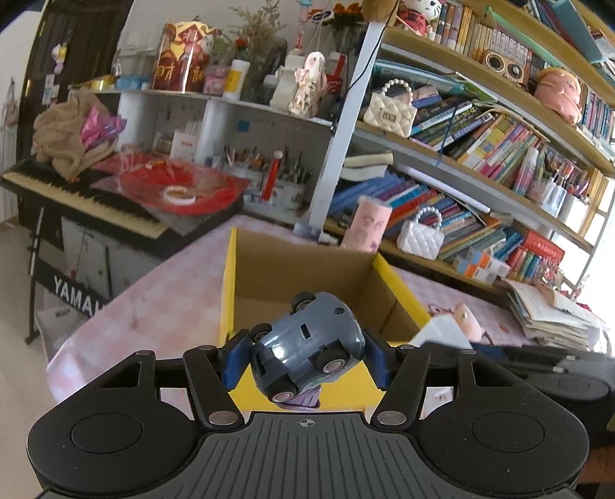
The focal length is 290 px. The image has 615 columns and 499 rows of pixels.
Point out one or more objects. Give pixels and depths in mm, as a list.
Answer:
- grey-blue toy car (307, 342): 123 mm
- keyboard (76, 200): 537 mm
- yellow cardboard box (231, 276): 285 mm

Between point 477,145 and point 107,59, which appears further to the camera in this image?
point 107,59

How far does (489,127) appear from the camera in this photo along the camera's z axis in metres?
0.630

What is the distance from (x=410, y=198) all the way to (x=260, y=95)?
537 mm

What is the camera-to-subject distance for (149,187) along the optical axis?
58.5 cm

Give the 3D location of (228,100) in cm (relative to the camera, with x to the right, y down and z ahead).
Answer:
(-23.4, -47.8, 71.0)

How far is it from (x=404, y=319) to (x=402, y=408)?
1.058 ft

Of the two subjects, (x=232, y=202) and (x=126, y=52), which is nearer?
(x=232, y=202)

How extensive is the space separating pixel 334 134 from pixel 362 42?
26.2cm

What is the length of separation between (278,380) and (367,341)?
0.043 meters

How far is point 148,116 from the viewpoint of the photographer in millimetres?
907

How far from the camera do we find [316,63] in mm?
574

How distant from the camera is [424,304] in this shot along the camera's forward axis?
2.004ft

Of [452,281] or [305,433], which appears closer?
[305,433]

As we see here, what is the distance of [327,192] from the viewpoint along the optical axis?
721 millimetres

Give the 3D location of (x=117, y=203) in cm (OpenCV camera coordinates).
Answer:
(-44.1, -14.3, 54.4)

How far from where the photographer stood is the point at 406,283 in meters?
0.687

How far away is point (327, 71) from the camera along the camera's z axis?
2.210 ft
